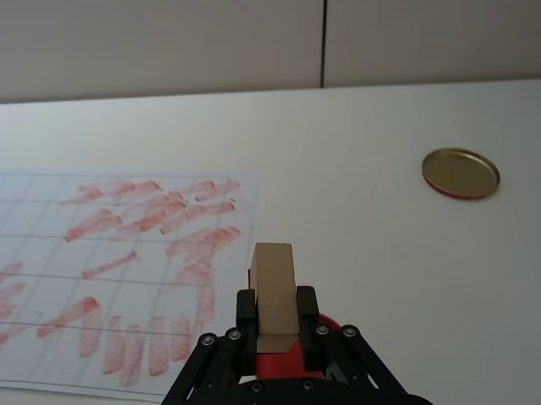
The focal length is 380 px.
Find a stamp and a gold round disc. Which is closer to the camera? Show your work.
Stamp: at (274, 291), depth: about 17.0 cm
Gold round disc: at (461, 173), depth: about 36.0 cm
Depths: 17.0 < 36.0
Closer to the camera: stamp
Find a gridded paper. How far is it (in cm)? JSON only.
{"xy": [103, 251], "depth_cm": 32.0}
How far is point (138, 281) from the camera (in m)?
0.299
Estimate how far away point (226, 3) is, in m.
0.403
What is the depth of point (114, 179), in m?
0.380
